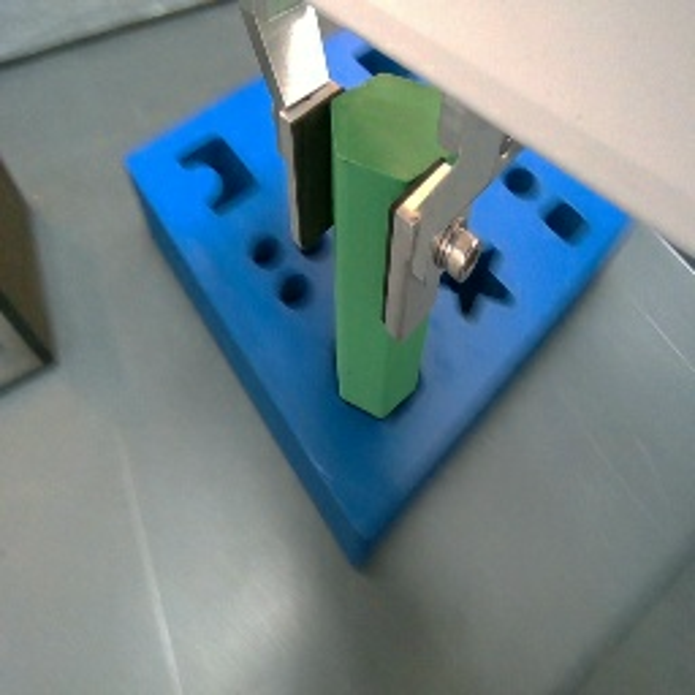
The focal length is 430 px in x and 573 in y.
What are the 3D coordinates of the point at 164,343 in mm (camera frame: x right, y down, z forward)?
(-112, -2, 269)

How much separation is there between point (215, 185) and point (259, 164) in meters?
0.029

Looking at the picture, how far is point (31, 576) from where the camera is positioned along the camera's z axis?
0.690ft

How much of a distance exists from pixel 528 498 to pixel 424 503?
5.8 centimetres

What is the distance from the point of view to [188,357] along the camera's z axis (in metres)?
0.265

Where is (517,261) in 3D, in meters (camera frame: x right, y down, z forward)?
(0.100, -0.036, 0.237)

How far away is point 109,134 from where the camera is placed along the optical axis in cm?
35.0

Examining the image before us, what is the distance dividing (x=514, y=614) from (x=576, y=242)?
6.26 inches

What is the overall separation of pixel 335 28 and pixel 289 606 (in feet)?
1.305

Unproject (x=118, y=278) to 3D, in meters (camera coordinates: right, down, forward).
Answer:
(-0.152, -0.036, 0.289)

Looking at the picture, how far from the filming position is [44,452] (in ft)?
0.777

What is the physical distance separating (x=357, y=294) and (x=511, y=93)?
9.2cm

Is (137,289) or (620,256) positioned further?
(620,256)

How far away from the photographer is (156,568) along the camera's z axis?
213 mm

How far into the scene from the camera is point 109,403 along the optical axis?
25.0 cm

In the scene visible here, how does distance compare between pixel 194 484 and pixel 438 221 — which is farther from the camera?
pixel 194 484

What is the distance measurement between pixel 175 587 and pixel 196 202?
15.9 centimetres

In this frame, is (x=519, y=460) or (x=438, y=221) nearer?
(x=438, y=221)

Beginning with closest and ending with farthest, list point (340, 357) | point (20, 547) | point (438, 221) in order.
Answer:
point (438, 221) → point (340, 357) → point (20, 547)

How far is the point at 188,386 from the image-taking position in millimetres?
256

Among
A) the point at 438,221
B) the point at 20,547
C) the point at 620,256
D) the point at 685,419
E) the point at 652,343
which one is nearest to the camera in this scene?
the point at 438,221

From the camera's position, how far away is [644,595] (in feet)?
0.701

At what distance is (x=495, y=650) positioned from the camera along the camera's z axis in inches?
7.96
